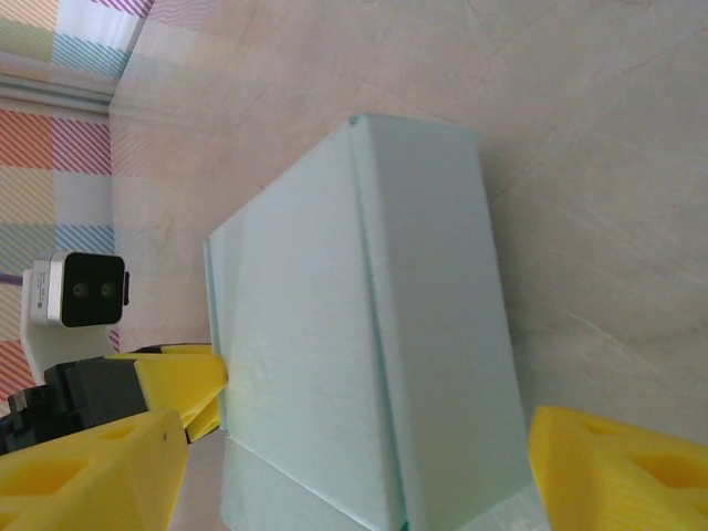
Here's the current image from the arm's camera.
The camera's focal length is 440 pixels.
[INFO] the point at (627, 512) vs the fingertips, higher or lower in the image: lower
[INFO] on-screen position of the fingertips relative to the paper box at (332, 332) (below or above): below
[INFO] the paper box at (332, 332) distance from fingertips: 3.3 cm
